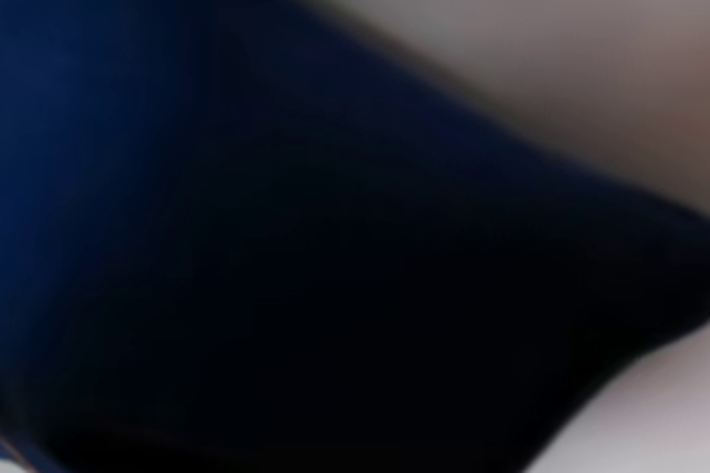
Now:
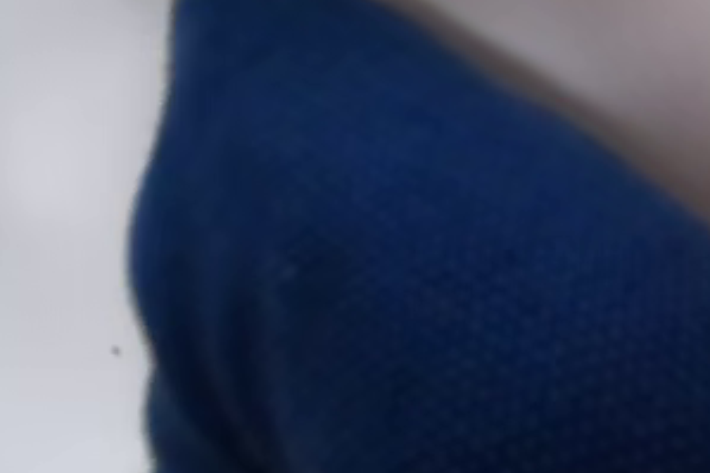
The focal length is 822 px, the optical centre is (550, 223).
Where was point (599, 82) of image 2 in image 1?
out of view
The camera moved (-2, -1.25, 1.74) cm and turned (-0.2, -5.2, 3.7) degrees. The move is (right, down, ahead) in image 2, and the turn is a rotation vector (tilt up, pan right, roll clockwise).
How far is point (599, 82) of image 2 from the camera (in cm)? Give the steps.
Match in image 1: out of view, so can't triangulate
Depth ≈ 9.0 cm
